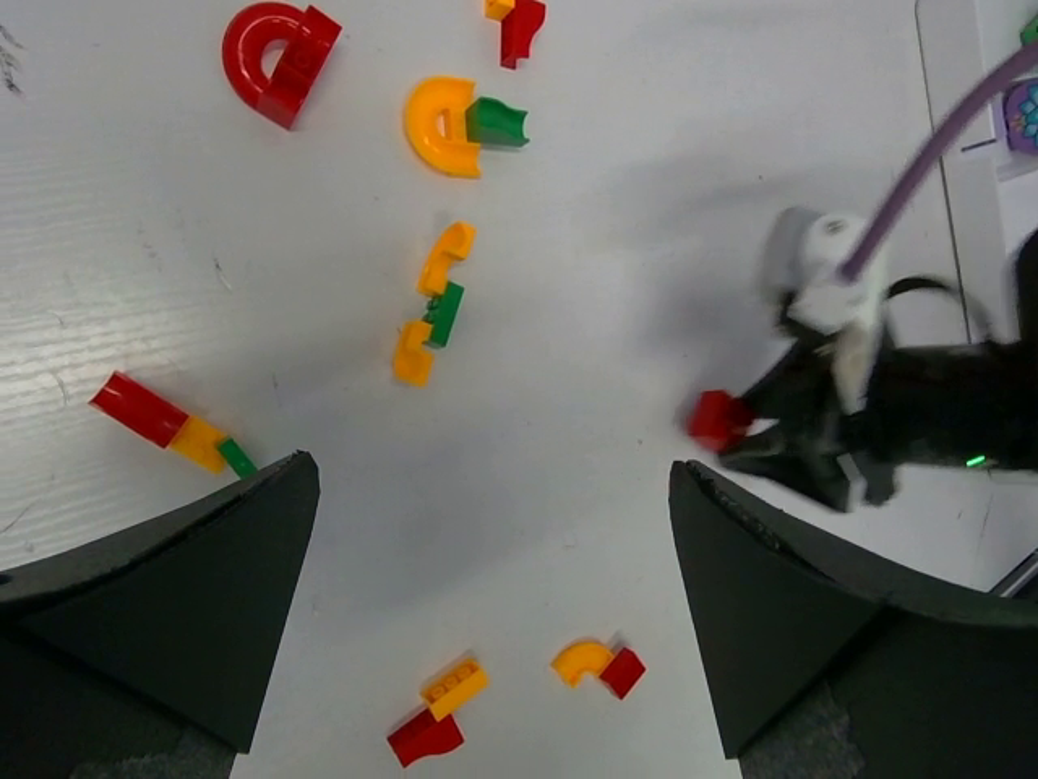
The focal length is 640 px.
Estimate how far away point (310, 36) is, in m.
0.275
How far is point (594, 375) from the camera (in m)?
0.373
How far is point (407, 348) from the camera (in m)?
0.300
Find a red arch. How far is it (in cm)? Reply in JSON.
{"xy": [279, 60], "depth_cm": 27.0}
